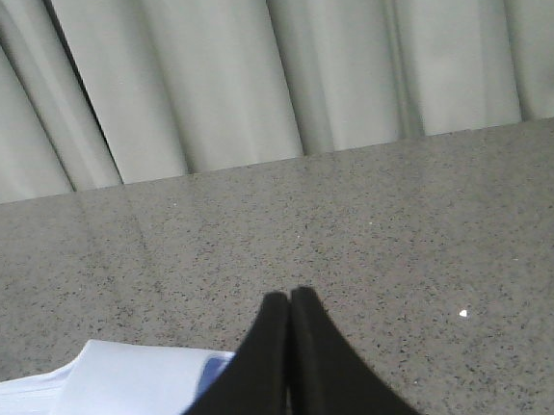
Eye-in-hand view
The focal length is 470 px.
Of the spot at [277, 221] and the spot at [218, 181], the one farther from the camera is the spot at [218, 181].
Of the two, the spot at [303, 194] and the spot at [423, 136], the one nearest the camera is the spot at [303, 194].
Going straight from the spot at [277, 221] to the spot at [423, 136] covers 10.6 in.
From the viewpoint of this photo, the spot at [105, 101] is 24.4 in away.
The picture puts the spot at [299, 147] at a depth of 25.5 in.
Looking through the camera, the spot at [39, 214] is about 25.3 in away.
Measured point to point, the spot at [299, 147] and the spot at [303, 194] are 4.7 in apart.
